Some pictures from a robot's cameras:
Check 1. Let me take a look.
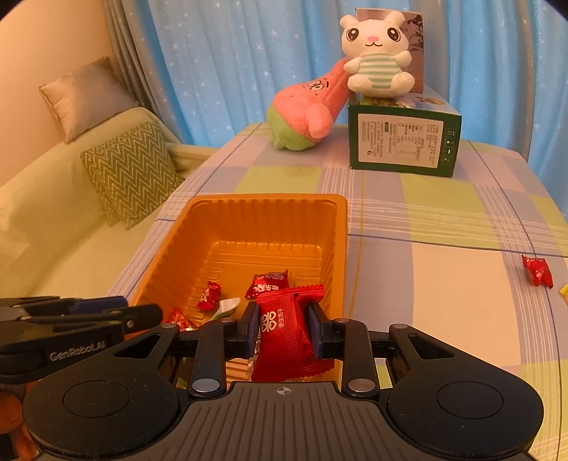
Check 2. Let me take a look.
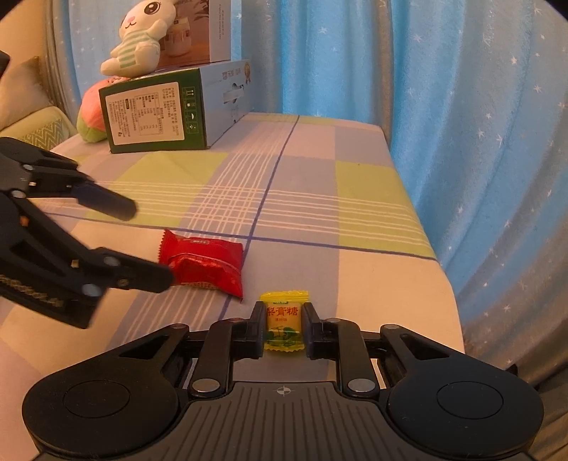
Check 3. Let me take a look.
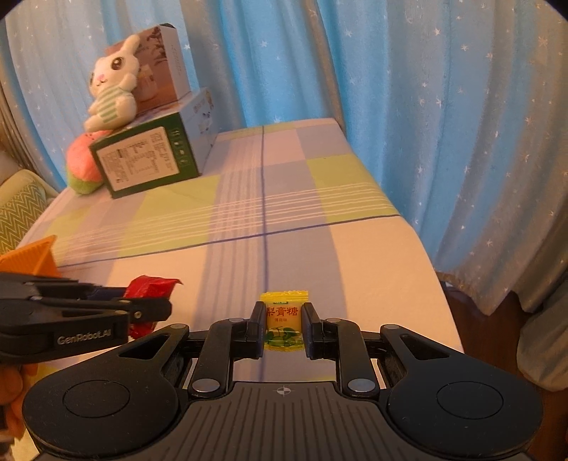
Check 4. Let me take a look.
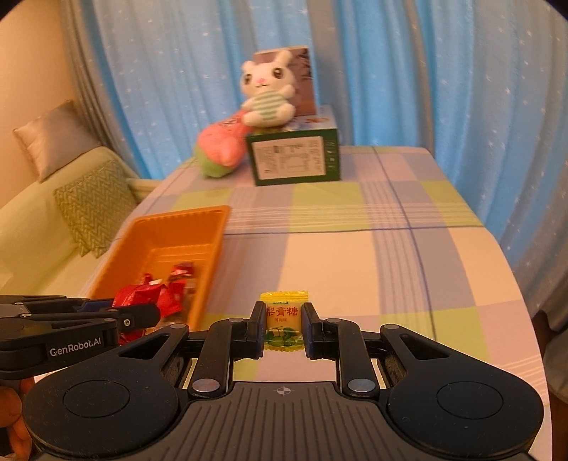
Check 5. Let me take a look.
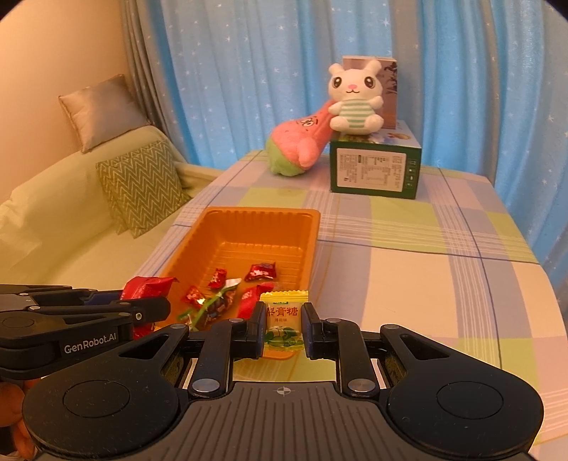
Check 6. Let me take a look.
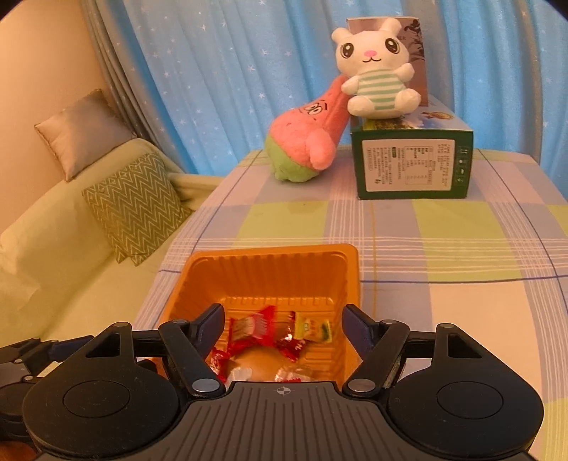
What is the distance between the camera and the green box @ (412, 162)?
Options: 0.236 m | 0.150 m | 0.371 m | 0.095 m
0.371 m
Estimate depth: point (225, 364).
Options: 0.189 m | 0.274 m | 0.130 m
0.274 m
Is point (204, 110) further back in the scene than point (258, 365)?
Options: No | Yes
Yes
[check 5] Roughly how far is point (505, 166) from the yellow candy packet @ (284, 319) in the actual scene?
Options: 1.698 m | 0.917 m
0.917 m
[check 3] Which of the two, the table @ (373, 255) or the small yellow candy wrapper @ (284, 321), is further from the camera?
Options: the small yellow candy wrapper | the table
the table
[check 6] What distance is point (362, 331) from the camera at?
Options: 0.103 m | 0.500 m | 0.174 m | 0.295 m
0.103 m
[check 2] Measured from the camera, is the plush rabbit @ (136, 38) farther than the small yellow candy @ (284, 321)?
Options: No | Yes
Yes
